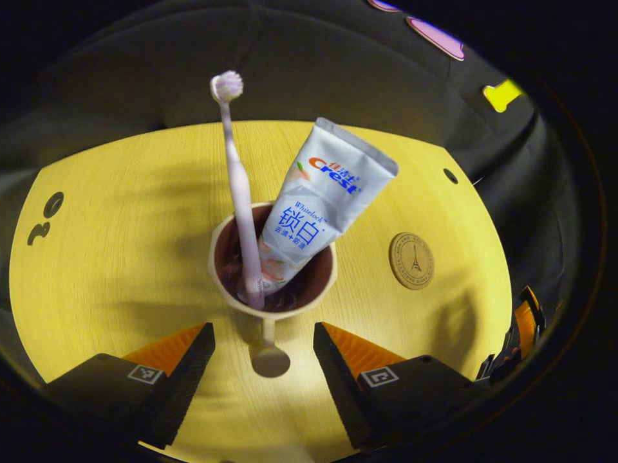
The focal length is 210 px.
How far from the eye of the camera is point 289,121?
335 mm

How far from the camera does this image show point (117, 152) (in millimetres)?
204

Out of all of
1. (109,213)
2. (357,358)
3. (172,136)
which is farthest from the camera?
(172,136)

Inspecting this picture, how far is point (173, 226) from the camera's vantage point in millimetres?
193

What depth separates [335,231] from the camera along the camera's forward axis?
108 millimetres

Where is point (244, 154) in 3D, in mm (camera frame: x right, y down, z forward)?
(-89, -128, 268)

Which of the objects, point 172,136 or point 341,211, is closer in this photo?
point 341,211

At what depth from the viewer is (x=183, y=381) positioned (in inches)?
2.26

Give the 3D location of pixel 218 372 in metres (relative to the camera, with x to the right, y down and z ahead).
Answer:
(-0.079, 0.159, 0.142)

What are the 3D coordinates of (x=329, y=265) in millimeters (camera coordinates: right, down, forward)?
(13, 24, 128)

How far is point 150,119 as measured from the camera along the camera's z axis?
19.7 cm

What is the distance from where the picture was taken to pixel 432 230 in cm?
32.2

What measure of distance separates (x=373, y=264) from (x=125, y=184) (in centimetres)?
35.5

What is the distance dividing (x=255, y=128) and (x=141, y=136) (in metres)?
0.209

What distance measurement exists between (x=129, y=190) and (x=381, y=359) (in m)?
0.325

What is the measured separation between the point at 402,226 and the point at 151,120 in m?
0.427

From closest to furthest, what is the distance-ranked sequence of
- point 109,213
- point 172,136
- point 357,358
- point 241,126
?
point 357,358 < point 109,213 < point 172,136 < point 241,126

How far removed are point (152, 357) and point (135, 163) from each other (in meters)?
0.300

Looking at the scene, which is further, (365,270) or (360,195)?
(365,270)

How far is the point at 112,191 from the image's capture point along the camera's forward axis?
178mm

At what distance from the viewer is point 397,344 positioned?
0.213m

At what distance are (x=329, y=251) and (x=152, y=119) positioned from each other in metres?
0.325

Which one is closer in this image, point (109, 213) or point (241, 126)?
point (109, 213)
